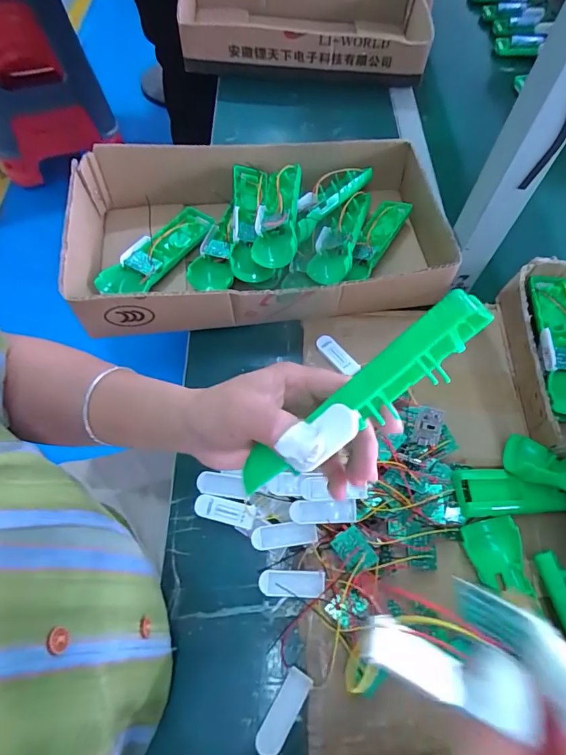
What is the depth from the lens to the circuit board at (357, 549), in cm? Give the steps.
Opposite edges: (340, 531), (368, 570)
Physical span across the line of sight ≈ 4.0 cm
Span in pixels = sqrt((368 - 340)^2 + (570 - 531)^2) = 48 px
Focal length ≈ 430 px
Depth = focal length * physical span / span in pixels = 430 * 4.0 / 48 = 35.8 cm
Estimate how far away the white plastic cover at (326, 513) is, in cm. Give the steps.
Opposite edges: (288, 513), (356, 511)
Physical span across the line of sight ≈ 5.9 cm
Span in pixels = sqrt((356 - 288)^2 + (513 - 511)^2) = 68 px
Depth = focal length * physical span / span in pixels = 430 * 5.9 / 68 = 37.3 cm
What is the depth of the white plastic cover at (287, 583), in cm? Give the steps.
Opposite edges: (258, 583), (325, 585)
Physical span across the line of sight ≈ 5.7 cm
Span in pixels = sqrt((325 - 258)^2 + (585 - 583)^2) = 67 px
Depth = focal length * physical span / span in pixels = 430 * 5.7 / 67 = 36.6 cm
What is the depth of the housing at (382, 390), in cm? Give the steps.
Opposite edges: (247, 494), (485, 307)
Physical span across the line of sight ≈ 16.3 cm
Span in pixels = sqrt((485 - 247)^2 + (494 - 307)^2) = 303 px
Depth = focal length * physical span / span in pixels = 430 * 16.3 / 303 = 23.1 cm
